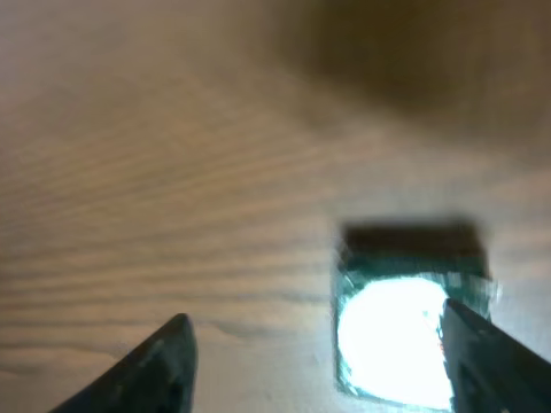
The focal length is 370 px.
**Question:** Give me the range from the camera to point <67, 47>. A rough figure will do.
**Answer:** Roughly 213mm from the viewpoint.

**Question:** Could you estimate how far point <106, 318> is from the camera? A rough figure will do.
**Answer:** Estimated at 242mm.

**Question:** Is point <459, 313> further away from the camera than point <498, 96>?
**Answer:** nope

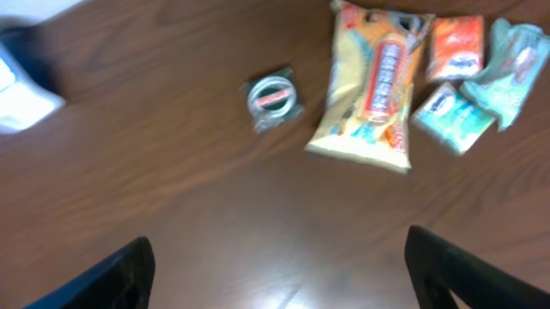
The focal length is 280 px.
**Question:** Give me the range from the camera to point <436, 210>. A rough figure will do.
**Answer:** Roughly 360mm from the viewpoint.

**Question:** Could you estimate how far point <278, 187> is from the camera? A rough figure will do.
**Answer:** Estimated at 390mm.

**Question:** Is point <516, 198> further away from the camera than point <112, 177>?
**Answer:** nope

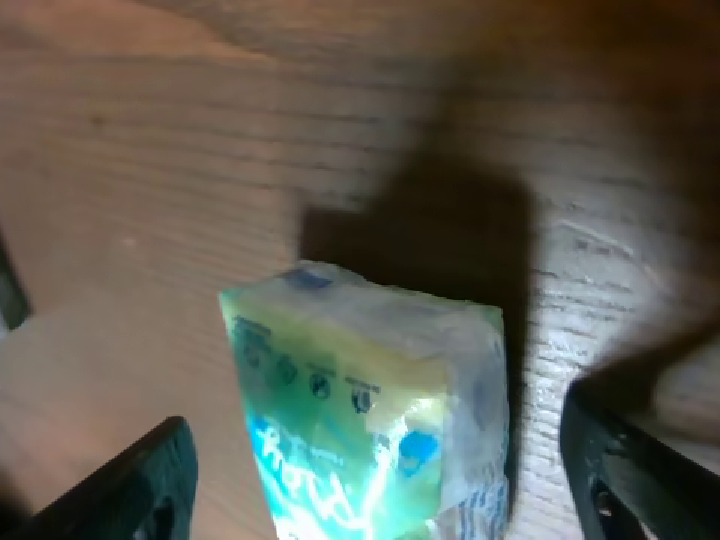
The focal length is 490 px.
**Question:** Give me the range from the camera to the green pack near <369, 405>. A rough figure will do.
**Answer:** Roughly 79mm from the viewpoint.

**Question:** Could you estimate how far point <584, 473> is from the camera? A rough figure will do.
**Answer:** Estimated at 86mm.

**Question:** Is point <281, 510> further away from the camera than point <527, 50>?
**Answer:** yep

